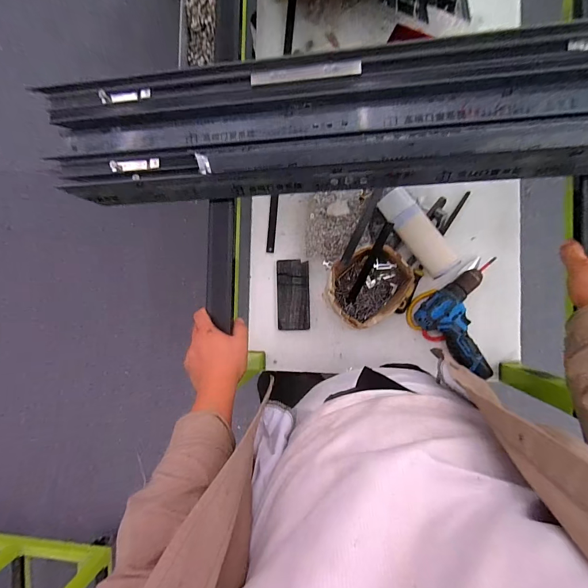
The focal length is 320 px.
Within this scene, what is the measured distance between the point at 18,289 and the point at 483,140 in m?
2.131

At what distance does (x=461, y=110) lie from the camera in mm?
458

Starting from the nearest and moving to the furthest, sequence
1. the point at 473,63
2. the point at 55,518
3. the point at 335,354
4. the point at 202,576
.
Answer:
the point at 202,576 < the point at 473,63 < the point at 335,354 < the point at 55,518

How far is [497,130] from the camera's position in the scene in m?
0.415

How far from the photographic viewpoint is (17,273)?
1.677 m

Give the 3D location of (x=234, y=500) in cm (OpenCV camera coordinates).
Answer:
(-5.2, 18.0, 28.1)

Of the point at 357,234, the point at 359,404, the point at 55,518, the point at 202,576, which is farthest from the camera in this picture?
the point at 55,518

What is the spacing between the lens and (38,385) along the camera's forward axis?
1.535 metres

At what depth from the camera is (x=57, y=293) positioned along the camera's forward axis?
1686mm

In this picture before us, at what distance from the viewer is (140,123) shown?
52.8 centimetres

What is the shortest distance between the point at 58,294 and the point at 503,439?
2.001 m

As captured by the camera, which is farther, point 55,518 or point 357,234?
point 55,518

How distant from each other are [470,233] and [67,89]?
80.1 centimetres

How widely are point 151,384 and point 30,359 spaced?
0.568 m

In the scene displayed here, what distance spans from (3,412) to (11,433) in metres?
0.106

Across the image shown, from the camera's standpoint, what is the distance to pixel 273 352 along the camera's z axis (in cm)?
77.0

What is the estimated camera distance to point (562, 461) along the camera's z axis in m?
0.218

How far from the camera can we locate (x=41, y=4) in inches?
62.21

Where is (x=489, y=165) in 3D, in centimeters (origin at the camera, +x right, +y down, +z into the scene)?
(27.0, -17.7, 44.4)

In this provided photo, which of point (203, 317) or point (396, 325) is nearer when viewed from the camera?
point (203, 317)

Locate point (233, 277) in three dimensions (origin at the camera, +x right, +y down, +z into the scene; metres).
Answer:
(-0.102, -0.028, 0.541)

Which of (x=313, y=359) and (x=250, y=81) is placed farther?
(x=313, y=359)

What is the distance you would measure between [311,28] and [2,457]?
2.066 meters
